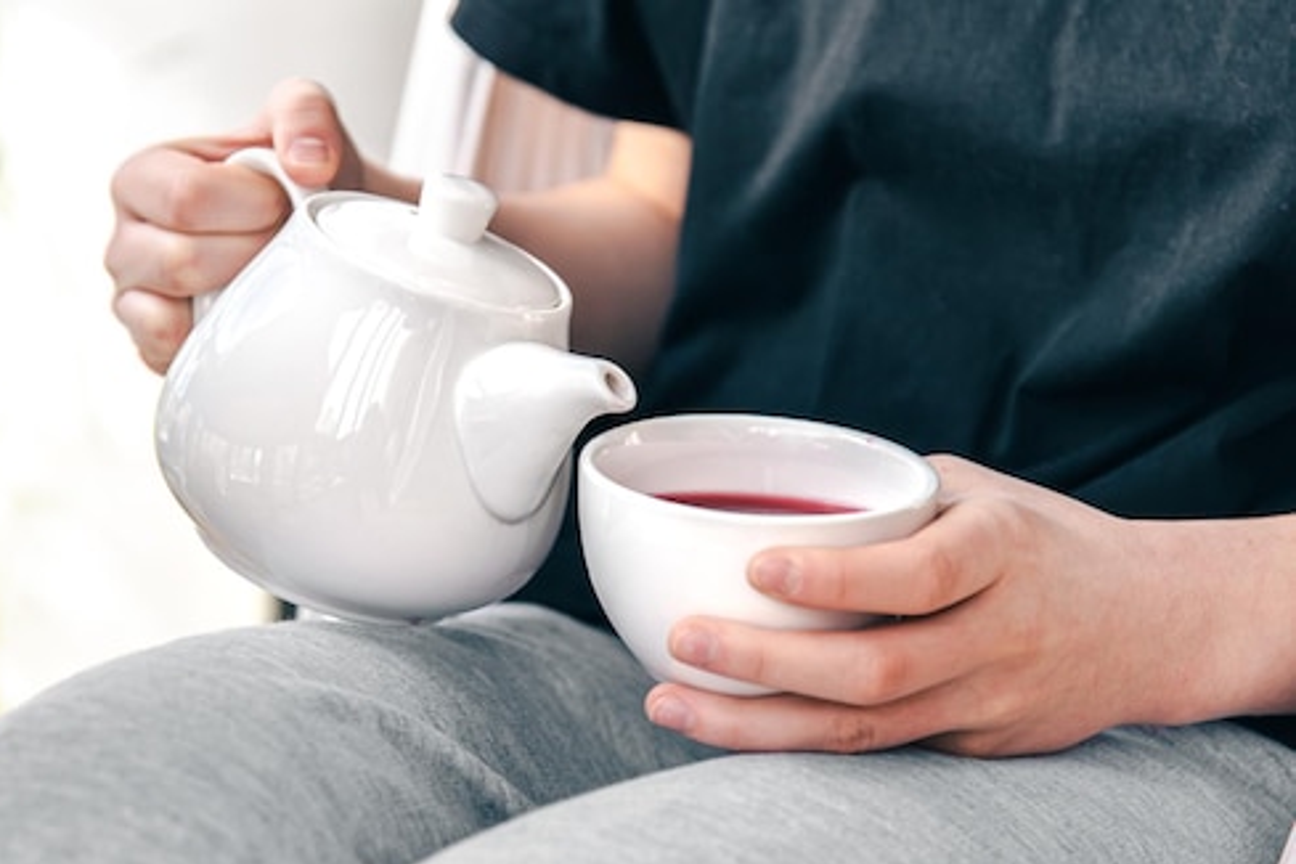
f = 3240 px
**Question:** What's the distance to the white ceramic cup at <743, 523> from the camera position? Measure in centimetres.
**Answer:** Approximately 84.6 centimeters.

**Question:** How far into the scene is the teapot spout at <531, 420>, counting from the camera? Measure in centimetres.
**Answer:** Approximately 87.3 centimeters.

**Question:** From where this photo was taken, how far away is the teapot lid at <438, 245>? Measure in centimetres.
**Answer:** Approximately 89.0 centimeters.

